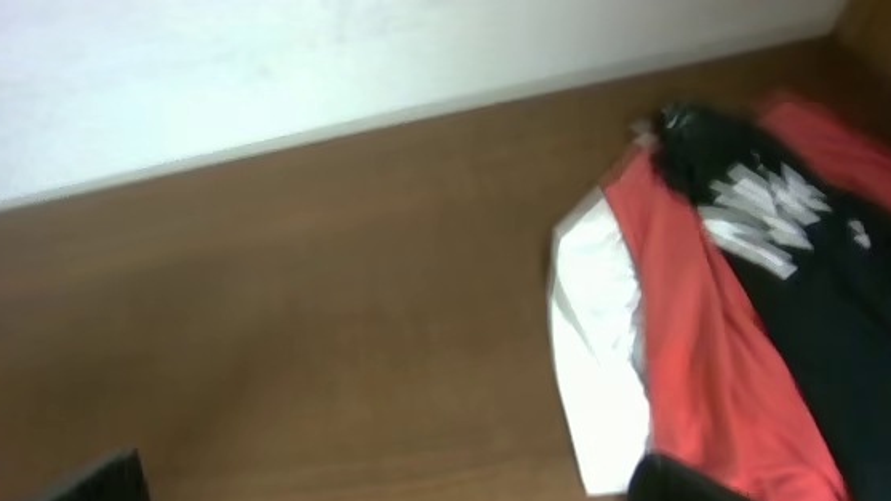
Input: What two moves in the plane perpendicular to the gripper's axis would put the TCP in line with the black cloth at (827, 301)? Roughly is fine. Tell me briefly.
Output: Shift 334 millimetres to the right and 102 millimetres down.
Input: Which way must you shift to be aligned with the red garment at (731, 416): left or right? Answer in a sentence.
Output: Relative to the end effector, the red garment at (731, 416) falls on the right.
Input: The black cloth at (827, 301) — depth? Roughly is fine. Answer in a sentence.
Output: From where the picture was taken, the black cloth at (827, 301) is about 391 millimetres away.
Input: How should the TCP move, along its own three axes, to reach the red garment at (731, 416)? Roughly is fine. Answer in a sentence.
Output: The gripper should go 228 millimetres to the right, 150 millimetres down and 205 millimetres forward.
